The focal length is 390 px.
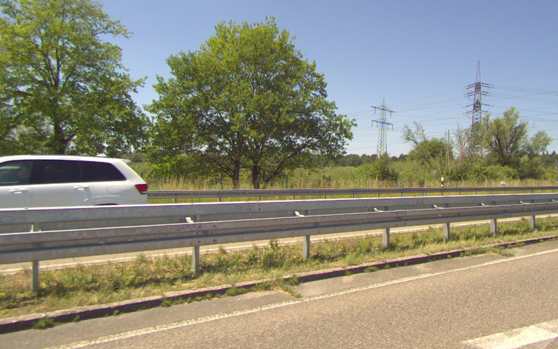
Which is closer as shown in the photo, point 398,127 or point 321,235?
point 321,235

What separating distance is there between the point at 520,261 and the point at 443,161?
4286 centimetres

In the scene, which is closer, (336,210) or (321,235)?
(336,210)

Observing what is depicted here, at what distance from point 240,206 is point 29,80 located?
20.4 metres

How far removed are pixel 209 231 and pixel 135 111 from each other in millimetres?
18331

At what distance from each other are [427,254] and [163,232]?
462 cm

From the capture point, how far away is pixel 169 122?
80.7 ft

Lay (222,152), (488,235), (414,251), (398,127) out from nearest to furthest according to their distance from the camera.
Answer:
(414,251), (488,235), (222,152), (398,127)

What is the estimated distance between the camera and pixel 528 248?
783 cm

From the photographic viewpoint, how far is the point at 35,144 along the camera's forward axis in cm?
2115

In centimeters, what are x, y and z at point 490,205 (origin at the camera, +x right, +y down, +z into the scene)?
(500, 70, 932)

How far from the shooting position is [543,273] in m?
6.00

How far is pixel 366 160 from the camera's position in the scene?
124 feet

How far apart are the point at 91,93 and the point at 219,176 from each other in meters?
16.9

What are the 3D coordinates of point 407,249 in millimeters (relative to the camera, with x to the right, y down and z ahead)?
(2257, 1259, 6884)

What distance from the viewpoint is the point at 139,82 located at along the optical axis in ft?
67.2

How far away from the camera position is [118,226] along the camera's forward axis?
4.58 m

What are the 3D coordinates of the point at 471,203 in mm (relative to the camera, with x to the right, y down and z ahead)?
(4925, 703, 10077)

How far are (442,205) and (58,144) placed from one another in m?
20.1

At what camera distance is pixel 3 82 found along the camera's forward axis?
69.2 ft

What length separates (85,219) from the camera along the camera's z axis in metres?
4.96

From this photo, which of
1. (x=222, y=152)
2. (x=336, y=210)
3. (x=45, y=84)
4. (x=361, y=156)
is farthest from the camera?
(x=361, y=156)

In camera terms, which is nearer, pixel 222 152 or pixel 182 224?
pixel 182 224
